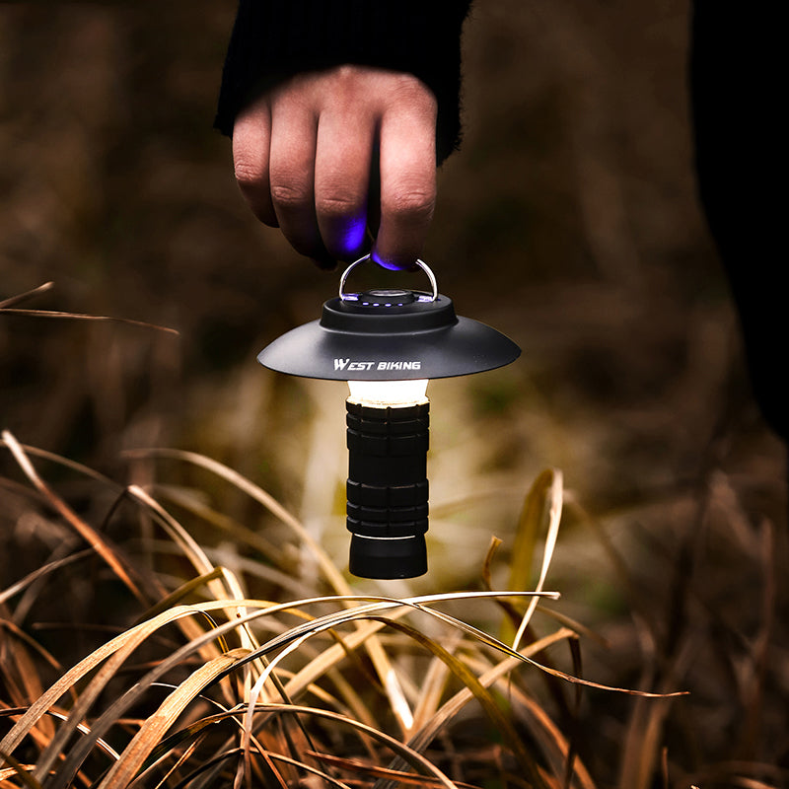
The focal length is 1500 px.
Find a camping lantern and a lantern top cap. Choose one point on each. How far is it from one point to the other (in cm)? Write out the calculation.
Camping lantern: pixel (388, 403), depth: about 60.2 cm
Lantern top cap: pixel (388, 338), depth: about 56.7 cm
Offset across the image: about 2.5 cm
Depth offset = 60.2 - 56.7 = 3.5 cm
Total distance = sqrt(offset across the image^2 + depth offset^2) = sqrt(2.5^2 + 3.5^2) = 4.3 cm
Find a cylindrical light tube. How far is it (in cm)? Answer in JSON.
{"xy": [388, 486], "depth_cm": 60.2}
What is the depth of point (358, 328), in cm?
57.4
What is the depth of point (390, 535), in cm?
60.5
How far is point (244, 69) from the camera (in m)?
0.579
